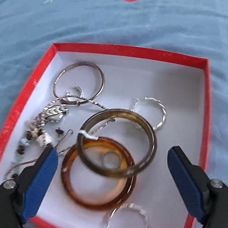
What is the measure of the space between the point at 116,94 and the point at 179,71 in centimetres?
8.0

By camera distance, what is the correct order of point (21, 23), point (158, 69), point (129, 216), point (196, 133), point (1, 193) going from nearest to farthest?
point (1, 193) < point (129, 216) < point (196, 133) < point (158, 69) < point (21, 23)

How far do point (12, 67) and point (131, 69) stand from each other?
0.653 feet

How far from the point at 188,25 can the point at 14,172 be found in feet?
1.084

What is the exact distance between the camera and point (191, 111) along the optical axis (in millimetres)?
180

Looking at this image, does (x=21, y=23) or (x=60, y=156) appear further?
(x=21, y=23)

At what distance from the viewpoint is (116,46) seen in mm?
195

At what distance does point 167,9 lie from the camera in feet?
0.889

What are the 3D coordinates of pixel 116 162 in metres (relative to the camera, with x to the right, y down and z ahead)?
(0.003, 0.048, 0.171)

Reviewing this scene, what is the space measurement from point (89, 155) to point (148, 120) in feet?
0.240

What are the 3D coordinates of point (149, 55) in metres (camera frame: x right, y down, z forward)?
(0.041, -0.067, 0.191)

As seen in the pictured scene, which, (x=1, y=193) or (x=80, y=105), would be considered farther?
(x=80, y=105)

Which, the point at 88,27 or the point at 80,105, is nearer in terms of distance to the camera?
the point at 80,105

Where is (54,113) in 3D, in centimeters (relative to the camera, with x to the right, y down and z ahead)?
(-7.0, 0.0, 19.9)

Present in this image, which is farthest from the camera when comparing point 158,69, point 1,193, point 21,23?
point 21,23

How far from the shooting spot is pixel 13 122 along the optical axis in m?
0.182

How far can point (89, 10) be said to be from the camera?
0.298m

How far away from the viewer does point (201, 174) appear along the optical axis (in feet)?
0.260

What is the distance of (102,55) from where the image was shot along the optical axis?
21.4cm

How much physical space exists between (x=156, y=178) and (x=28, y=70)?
23.1cm

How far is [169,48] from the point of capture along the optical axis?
0.729 ft

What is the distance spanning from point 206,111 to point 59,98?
6.66 inches

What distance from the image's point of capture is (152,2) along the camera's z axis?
291 millimetres
